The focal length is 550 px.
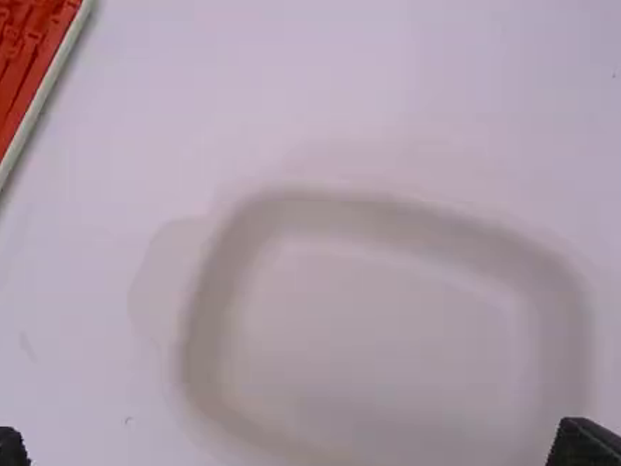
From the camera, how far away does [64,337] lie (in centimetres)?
29.2

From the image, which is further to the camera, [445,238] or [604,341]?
[445,238]

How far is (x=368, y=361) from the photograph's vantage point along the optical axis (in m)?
0.279

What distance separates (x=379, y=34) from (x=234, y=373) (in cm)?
23.4

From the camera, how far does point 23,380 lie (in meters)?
0.283

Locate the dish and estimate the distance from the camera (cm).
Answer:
(383, 345), 28.3 cm

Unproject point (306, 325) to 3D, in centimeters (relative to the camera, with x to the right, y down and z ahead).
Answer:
(-0.2, 4.9, 28.8)

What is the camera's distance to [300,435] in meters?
0.266

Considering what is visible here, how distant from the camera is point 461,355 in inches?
10.98

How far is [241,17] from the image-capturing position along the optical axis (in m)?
0.375

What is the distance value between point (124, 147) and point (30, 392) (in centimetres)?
15.2

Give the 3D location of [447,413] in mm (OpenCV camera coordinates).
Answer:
(66, 88, 268)

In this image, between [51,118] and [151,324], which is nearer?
[151,324]

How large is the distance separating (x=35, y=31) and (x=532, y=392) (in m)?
0.367

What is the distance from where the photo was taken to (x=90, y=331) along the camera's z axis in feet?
0.959

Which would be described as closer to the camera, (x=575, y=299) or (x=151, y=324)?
(x=575, y=299)

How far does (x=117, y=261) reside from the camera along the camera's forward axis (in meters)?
0.308

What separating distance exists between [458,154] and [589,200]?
0.249ft
